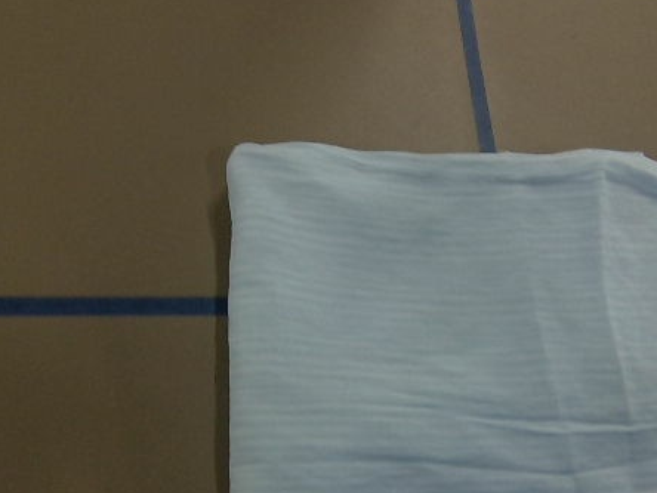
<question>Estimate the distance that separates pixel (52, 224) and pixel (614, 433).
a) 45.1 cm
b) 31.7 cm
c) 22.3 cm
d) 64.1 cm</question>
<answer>b</answer>
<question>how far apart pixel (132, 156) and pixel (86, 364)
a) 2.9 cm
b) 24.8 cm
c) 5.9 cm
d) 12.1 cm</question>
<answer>d</answer>
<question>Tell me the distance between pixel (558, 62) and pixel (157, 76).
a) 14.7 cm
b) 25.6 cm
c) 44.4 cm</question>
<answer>b</answer>
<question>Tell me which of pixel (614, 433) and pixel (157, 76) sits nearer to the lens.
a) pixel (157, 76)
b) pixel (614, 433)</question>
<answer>b</answer>
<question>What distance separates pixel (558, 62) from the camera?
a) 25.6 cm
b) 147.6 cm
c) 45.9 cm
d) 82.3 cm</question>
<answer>c</answer>
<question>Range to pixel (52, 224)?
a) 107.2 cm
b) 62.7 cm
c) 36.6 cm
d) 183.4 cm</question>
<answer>c</answer>
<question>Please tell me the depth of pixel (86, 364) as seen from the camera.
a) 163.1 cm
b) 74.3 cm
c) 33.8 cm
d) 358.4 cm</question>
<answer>c</answer>
